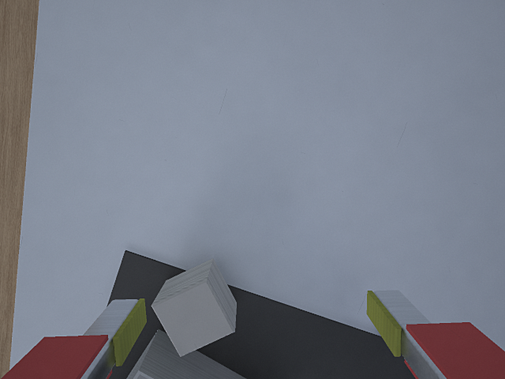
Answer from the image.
jaw tips to the block forward along the gripper's axis: 91 millimeters
the block side relative to gripper (left/right): Left
lateral correction for point (103, 70): Left
the block vertical displacement from fingertip boresight, wrist camera: Down: 52 millimeters
point (346, 118) sideways distance from gripper: Right: 80 millimeters
remaining stroke from the gripper tips to point (363, 367): 139 millimeters
shift to point the gripper at point (363, 367): Right: 106 millimeters and down: 142 millimeters
